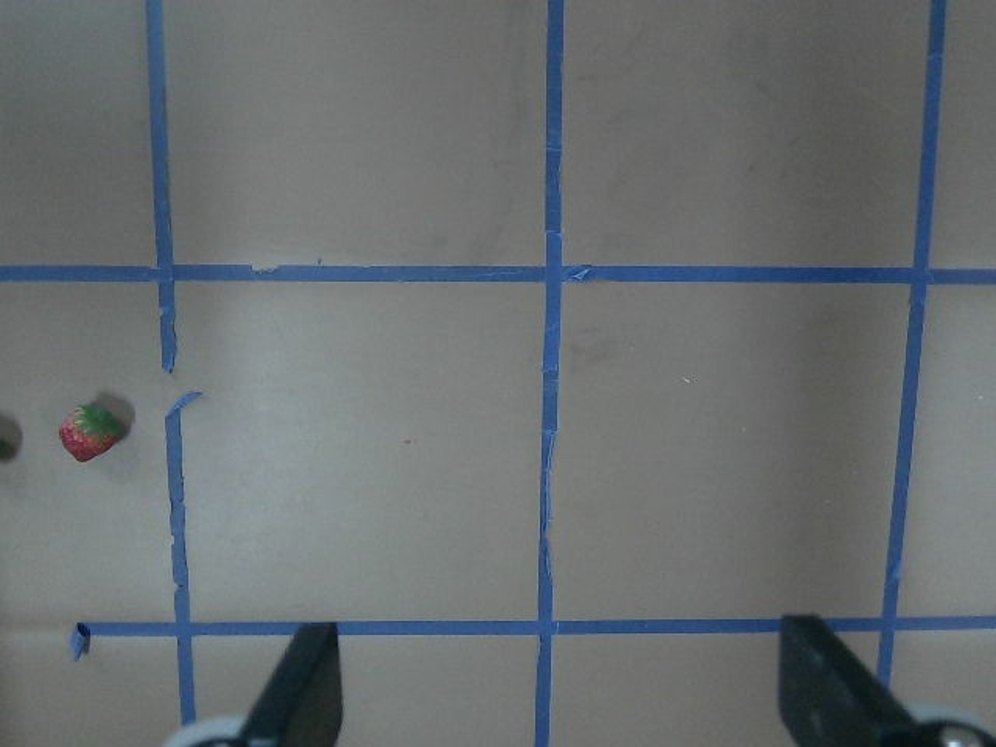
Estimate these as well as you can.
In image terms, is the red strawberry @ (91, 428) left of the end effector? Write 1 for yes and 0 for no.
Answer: 1
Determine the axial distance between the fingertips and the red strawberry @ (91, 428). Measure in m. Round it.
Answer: 0.28m
